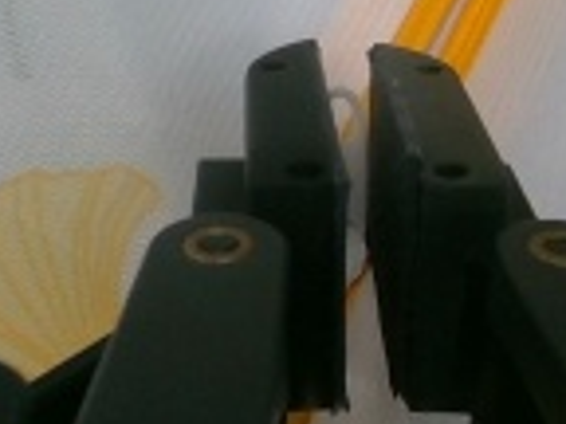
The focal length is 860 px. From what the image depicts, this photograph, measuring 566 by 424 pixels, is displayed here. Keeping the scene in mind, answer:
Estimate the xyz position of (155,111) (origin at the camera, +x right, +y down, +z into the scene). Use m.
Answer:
(-0.017, -0.013, 0.110)

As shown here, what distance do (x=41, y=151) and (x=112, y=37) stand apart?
1.8cm

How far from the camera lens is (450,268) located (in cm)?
7.2

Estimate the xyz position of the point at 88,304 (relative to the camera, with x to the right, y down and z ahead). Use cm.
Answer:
(-2.3, 1.1, 10.3)

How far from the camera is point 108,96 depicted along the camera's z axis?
0.359 feet

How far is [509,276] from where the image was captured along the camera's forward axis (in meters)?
0.063

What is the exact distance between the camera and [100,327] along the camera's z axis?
0.103 meters

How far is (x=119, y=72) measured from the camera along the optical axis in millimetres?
110

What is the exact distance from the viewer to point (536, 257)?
6.6cm

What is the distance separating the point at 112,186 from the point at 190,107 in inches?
0.56

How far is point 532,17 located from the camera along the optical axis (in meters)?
0.118

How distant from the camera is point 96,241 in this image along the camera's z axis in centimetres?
10.5

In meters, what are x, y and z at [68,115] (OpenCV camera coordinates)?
(-0.027, -0.012, 0.108)

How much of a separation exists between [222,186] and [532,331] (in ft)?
0.103

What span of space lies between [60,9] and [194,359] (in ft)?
0.234

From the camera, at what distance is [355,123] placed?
0.104 meters

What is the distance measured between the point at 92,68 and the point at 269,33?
0.024m
